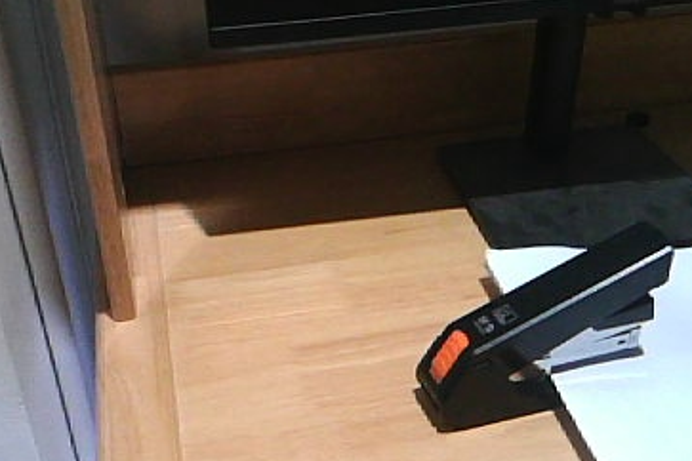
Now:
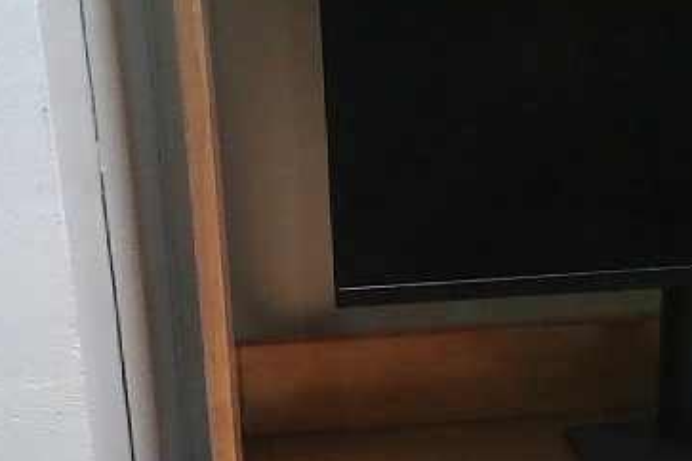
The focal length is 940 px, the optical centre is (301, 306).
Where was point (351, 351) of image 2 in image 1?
[228, 76]
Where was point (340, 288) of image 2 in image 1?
[213, 28]
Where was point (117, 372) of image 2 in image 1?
out of view
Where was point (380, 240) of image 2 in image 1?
out of view
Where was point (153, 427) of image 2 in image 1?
[29, 173]
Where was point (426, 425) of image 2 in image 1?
[305, 148]
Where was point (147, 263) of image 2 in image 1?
out of view
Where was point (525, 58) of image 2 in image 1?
out of view
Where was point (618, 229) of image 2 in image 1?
out of view
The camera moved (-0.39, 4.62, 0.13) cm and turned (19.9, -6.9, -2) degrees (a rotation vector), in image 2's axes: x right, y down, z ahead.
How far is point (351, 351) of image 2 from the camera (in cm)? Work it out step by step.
Same point in image 1: (228, 76)
Lens distortion: small
With the camera's turn undone = (228, 76) rotated by (-19.9, 6.9, 2) degrees = (345, 407)
Shift in y = 407 - 351 = 56 px
Pixels from centre = 407 - 306 = 101 px
Depth = (focal length × move down - pixels from centre × move ahead) / shift = (940 × 4.62 - 101 × 0.13) / 56 = (4342.8 - 13.13) / 56 = 4329.67 / 56 = 77.3 cm
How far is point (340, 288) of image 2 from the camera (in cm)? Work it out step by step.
Same point in image 1: (213, 28)
Lens distortion: small
With the camera's turn undone = (213, 28) rotated by (-19.9, 6.9, 2) degrees = (333, 362)
Shift in y = 362 - 288 = 74 px
Pixels from centre = 362 - 306 = 56 px
Depth = (focal length × move down - pixels from centre × move ahead) / shift = (940 × 4.62 - 56 × 0.13) / 74 = (4342.8 - 7.28) / 74 = 4335.52 / 74 = 58.6 cm
